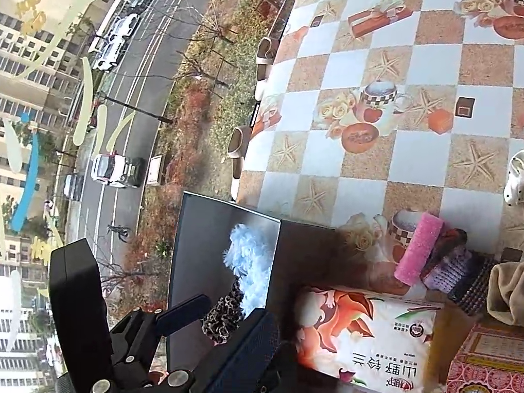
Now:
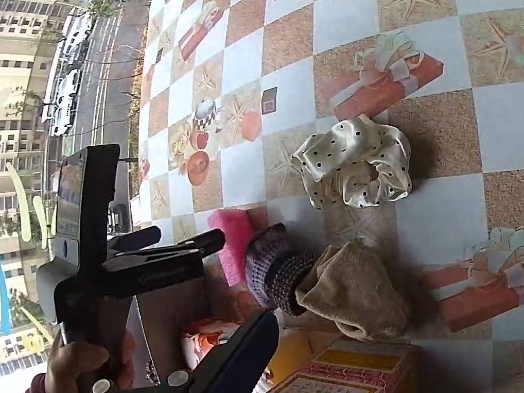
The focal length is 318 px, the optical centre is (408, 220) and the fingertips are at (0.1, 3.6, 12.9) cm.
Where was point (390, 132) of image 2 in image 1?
out of view
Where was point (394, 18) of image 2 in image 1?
out of view
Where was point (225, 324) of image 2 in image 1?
[357, 289]
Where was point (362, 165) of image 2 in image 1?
out of view
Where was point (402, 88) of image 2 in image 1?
out of view
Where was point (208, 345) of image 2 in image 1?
[350, 302]
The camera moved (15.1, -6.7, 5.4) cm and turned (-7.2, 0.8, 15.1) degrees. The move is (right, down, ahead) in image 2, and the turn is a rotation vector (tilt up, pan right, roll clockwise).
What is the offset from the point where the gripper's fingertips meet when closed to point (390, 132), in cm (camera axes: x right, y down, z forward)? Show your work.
Match in image 1: out of view, so can't triangulate
Estimated depth ~ 21.3 cm
Right of the camera = (x - centre x) * depth / focal length = (390 - 408) * 21.3 / 318 = -1.2 cm
Down from the camera = (y - centre y) * depth / focal length = (132 - 220) * 21.3 / 318 = -5.9 cm
Offset = (right, down, depth) - fingertips = (-1.2, -5.9, 21.3) - (0.1, 3.6, 12.9) = (-1.3, -9.5, 8.4) cm
If I closed now, would that point be between the fingertips? no
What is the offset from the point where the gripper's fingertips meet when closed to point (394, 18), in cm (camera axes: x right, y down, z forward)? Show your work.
Match in image 1: out of view, so can't triangulate
Estimated depth ~ 22.3 cm
Right of the camera ~ -1.2 cm
Down from the camera ~ -16.5 cm
Offset = (right, down, depth) - fingertips = (-1.2, -16.5, 22.3) - (0.1, 3.6, 12.9) = (-1.3, -20.1, 9.4) cm
If I closed now, would that point be between the fingertips? no
